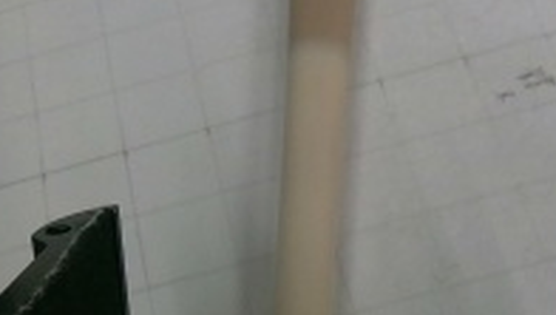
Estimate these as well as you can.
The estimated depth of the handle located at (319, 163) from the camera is one hundred fifty-nine millimetres.
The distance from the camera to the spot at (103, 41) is one hundred eighty-three millimetres.
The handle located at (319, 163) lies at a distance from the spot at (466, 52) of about fifty millimetres.
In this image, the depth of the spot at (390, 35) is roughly one hundred seventy-three millimetres.
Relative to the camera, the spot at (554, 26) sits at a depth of one hundred sixty-eight millimetres.
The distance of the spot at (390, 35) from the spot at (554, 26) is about forty-four millimetres.
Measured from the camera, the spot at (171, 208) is one hundred fifty-nine millimetres away.
